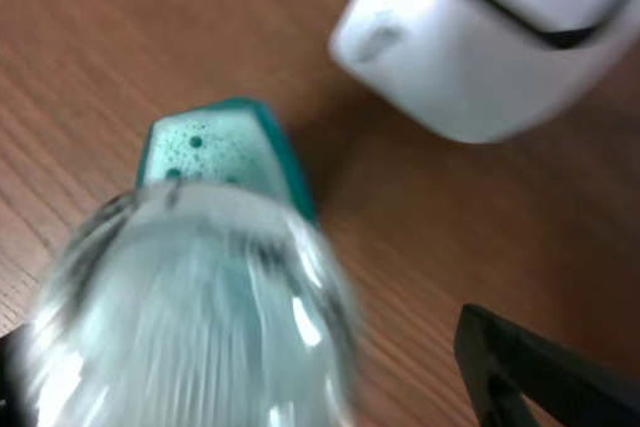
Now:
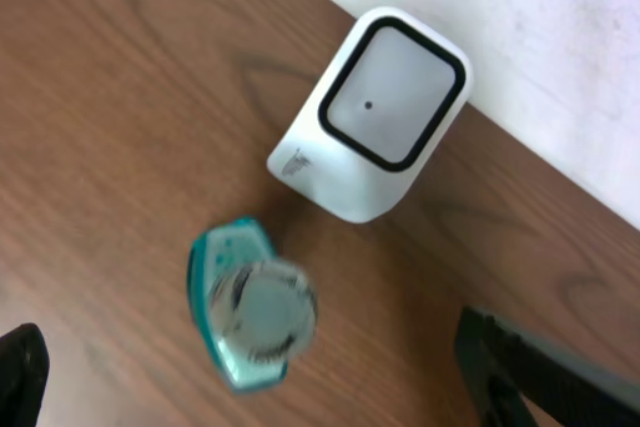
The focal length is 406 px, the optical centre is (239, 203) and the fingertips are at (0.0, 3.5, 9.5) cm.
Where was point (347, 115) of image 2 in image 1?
out of view
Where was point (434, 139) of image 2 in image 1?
out of view
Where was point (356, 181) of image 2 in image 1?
[478, 70]
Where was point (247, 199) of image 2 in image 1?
[299, 99]
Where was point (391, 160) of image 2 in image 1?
[545, 26]
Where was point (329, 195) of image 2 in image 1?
[429, 96]
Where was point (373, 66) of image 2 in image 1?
out of view
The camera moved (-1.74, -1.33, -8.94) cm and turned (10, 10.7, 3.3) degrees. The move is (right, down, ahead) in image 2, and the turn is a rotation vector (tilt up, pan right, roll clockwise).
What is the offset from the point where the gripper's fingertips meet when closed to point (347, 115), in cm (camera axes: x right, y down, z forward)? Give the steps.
In image 1: out of view, so can't triangulate
Depth by eye ≈ 26.0 cm
Right of the camera = (x − centre x) × depth ÷ focal length = (347 − 239) × 26.0 ÷ 406 = 6.9 cm
Down from the camera = (y − centre y) × depth ÷ focal length = (115 − 203) × 26.0 ÷ 406 = -5.6 cm
Offset = (right, down, depth) − fingertips = (6.9, -5.6, 26.0) − (0.0, 3.5, 9.5) = (6.9, -9.1, 16.5) cm
If I closed now, would that point be between the fingertips? no
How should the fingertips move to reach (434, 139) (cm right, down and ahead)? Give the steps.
In image 1: out of view, so can't triangulate
Depth by eye ≈ 26.1 cm
Right of the camera = (x − centre x) × depth ÷ focal length = (434 − 239) × 26.1 ÷ 406 = 12.5 cm
Down from the camera = (y − centre y) × depth ÷ focal length = (139 − 203) × 26.1 ÷ 406 = -4.1 cm
Offset = (right, down, depth) − fingertips = (12.5, -4.1, 26.1) − (0.0, 3.5, 9.5) = (12.5, -7.6, 16.6) cm
If I closed now, would that point be between the fingertips? no
